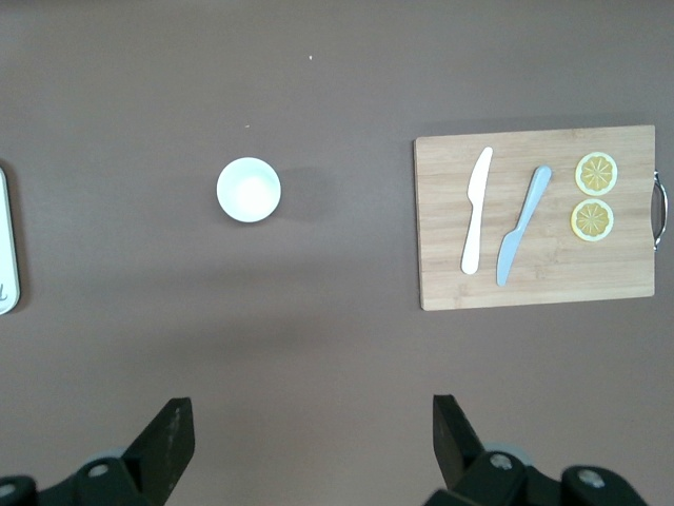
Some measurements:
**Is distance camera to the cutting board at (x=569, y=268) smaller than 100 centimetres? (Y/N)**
Y.

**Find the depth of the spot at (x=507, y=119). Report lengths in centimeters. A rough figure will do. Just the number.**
56

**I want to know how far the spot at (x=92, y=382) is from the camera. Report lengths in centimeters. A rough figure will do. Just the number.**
58

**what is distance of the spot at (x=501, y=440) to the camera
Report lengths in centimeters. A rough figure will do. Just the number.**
59

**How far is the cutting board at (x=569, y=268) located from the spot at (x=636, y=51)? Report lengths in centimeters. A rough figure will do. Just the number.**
31

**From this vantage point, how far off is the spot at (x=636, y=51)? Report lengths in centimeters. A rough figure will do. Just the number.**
55

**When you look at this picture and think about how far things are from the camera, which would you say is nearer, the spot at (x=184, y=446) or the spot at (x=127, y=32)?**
spot at (x=184, y=446)

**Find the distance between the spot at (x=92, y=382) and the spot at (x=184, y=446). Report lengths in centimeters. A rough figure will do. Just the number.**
55

